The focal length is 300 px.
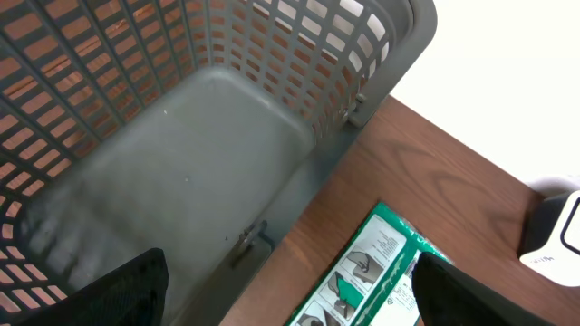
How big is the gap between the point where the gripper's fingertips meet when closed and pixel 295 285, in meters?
0.330

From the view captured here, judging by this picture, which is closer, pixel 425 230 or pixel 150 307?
pixel 150 307

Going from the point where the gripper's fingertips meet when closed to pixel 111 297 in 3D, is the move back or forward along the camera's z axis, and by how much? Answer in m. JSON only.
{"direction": "back", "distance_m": 0.028}

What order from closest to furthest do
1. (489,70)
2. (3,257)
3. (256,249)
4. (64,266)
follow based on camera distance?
(256,249), (3,257), (64,266), (489,70)

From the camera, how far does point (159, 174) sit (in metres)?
0.424

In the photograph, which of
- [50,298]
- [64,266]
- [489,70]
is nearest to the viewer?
[50,298]

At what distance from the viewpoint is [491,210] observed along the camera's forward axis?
19.47 inches

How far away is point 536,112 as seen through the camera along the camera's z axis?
43.2cm

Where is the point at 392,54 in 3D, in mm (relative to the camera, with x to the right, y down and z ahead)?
(76, -82, 221)

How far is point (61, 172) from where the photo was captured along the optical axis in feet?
1.263

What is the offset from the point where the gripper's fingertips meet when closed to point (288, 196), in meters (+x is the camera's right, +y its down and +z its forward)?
(-0.001, -0.014, 0.086)

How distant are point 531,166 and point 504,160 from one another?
0.129 ft

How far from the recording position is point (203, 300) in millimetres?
151

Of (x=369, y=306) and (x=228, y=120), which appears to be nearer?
(x=369, y=306)

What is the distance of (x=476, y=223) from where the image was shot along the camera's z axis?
0.480 meters

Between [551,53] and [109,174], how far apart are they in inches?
23.97

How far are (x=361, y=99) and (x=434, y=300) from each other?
5.95 inches

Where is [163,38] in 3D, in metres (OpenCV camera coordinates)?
(-0.169, -0.163, 0.382)

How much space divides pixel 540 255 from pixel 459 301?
50.4 cm

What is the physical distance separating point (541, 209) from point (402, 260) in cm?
27.0

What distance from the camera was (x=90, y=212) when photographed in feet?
1.277

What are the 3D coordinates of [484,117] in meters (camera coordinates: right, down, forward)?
(0.319, -0.077, 0.485)

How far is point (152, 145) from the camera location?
1.439ft

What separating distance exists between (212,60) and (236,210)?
25.2cm

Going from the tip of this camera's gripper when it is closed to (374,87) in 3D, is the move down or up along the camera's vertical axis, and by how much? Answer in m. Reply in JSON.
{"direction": "up", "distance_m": 0.088}

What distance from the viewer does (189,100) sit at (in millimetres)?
477

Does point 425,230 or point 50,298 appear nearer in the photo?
point 50,298
